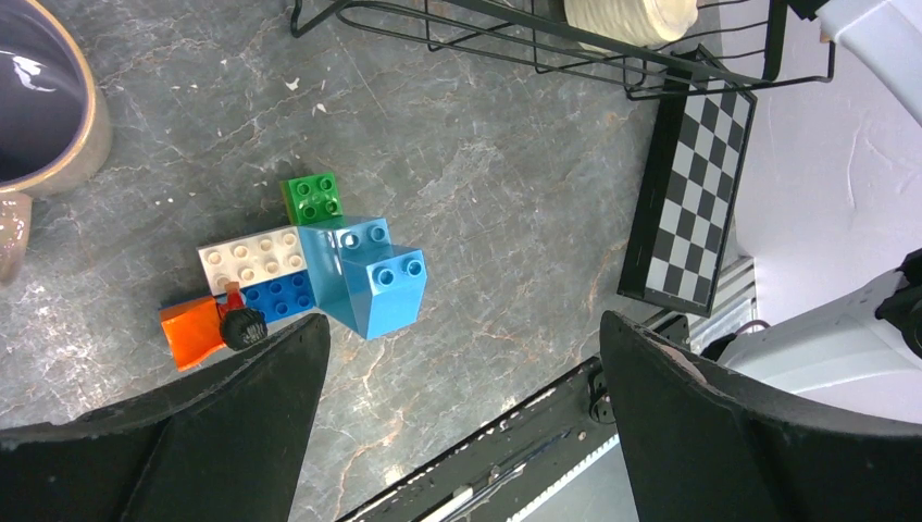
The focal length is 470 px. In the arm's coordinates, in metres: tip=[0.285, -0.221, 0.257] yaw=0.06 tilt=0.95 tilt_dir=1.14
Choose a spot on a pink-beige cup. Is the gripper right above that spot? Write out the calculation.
Pink-beige cup: at (55, 129)
Where the gripper would land: (293, 268)
Gap right in the image ≈ -0.127 m
Gap up in the image ≈ 0.087 m
Image right, in the arm's axes = (cos(yaw), sin(yaw)) = (cos(0.06), sin(0.06)) = (0.998, 0.060)
Image up, in the arm's axes = (-sin(yaw), cos(yaw)) = (-0.060, 0.998)
Move = gap right * image right + gap up * image up = -0.127 * (0.998, 0.060) + 0.087 * (-0.060, 0.998) = (-0.132, 0.079) m
Target = tip + move = (0.285, -0.221) + (-0.132, 0.079) = (0.153, -0.142) m
Distance to move = sqrt((-0.132)^2 + 0.079^2) = 0.154 m
Lined up (within 0.02 m)? 0.154 >= 0.02, so no
